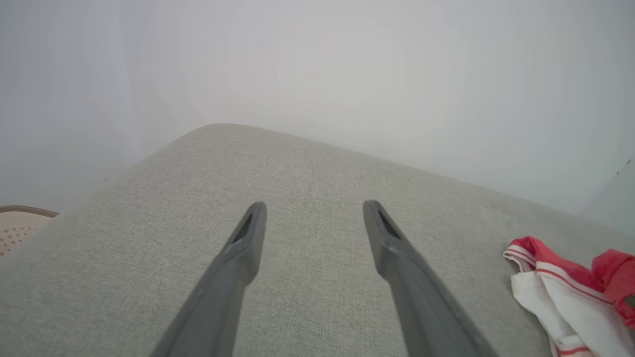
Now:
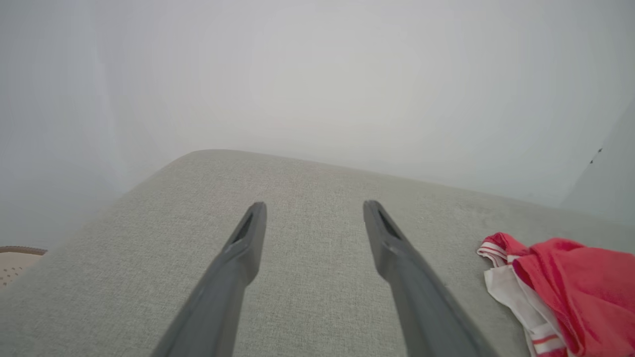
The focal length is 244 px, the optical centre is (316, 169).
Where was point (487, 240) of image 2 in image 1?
[515, 243]
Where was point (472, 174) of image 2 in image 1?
[492, 174]
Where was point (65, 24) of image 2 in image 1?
out of view
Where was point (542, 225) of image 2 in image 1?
[568, 233]
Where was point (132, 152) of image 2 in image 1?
[146, 120]
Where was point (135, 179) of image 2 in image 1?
[147, 148]
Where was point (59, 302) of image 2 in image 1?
[69, 268]
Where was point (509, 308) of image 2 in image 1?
[535, 316]
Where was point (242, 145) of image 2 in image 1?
[258, 122]
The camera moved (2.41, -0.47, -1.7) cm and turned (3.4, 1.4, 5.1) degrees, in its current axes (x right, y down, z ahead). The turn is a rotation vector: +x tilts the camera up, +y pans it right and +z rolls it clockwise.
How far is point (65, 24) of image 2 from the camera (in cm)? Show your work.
Match in image 1: out of view, so can't triangulate
Estimated depth ≈ 54.9 cm
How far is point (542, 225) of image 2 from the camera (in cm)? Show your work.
Match in image 1: (568, 233)
Lens distortion: too large to triangulate
Estimated depth ≈ 36.1 cm
